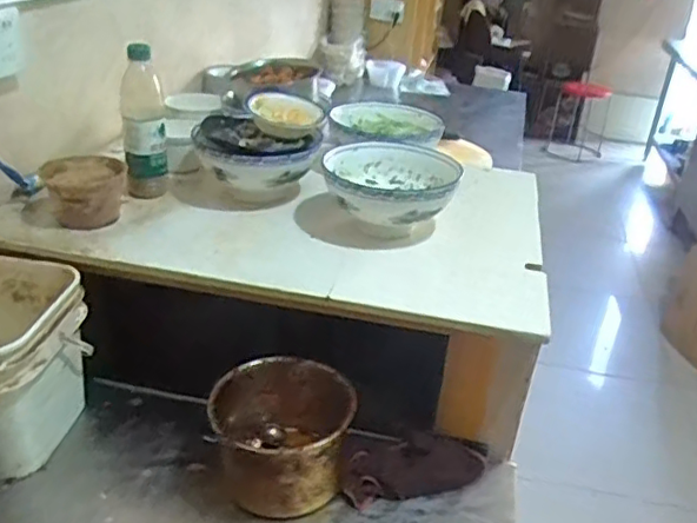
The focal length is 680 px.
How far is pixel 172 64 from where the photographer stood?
1.476 m

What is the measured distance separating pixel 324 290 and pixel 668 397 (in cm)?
180.0

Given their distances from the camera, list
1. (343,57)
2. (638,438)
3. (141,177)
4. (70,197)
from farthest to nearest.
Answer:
(343,57) > (638,438) > (141,177) > (70,197)

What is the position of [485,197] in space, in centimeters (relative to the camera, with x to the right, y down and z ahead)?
(21.7, -10.2, 107.3)

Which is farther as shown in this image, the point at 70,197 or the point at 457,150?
the point at 457,150

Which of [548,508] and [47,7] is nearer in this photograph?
[47,7]

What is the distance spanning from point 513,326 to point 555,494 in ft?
4.321

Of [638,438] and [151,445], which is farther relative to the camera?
[638,438]

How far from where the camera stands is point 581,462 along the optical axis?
6.528ft

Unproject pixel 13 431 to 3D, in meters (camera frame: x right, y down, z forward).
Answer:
(-0.392, 0.199, 0.793)

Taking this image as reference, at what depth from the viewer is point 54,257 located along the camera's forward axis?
0.861 meters

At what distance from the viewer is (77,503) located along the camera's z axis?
79.0 centimetres

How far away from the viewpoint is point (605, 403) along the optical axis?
2.207 meters

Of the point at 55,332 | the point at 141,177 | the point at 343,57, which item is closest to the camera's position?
the point at 55,332

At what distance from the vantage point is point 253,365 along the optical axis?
0.861 meters

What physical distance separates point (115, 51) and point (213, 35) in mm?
435

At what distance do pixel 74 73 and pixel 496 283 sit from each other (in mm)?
711

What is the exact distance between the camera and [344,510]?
81.1cm

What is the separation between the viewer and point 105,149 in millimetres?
1156

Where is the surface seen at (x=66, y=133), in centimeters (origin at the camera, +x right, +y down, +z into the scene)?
(-44.2, -20.0, 106.2)

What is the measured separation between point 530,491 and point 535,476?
57mm

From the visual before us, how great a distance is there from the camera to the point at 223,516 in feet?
2.627

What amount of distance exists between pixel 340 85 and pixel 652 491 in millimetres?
1681
